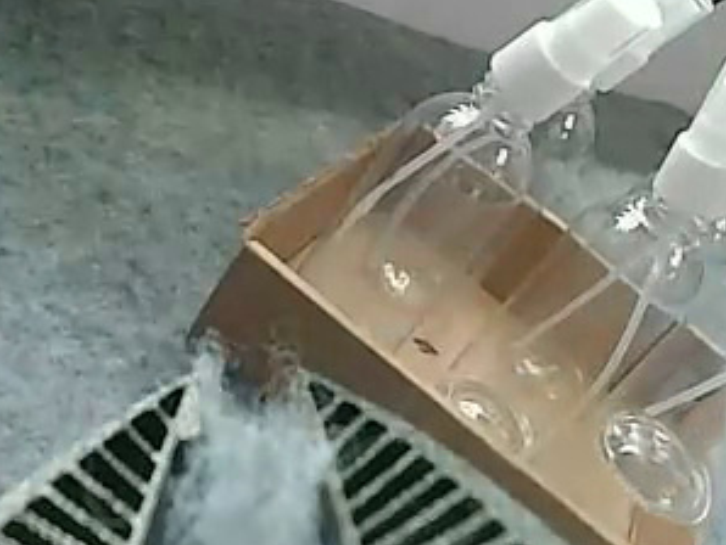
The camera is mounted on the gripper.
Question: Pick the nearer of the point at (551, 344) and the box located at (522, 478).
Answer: the box located at (522, 478)

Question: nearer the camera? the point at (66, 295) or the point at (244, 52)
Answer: the point at (66, 295)

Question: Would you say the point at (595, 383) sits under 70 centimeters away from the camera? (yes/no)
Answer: yes

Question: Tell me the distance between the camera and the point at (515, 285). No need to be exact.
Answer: 44 centimeters

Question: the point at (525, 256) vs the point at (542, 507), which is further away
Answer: the point at (525, 256)

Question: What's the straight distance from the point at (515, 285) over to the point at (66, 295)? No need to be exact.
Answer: 19 centimeters

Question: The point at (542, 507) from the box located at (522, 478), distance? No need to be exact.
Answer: 1 centimeter

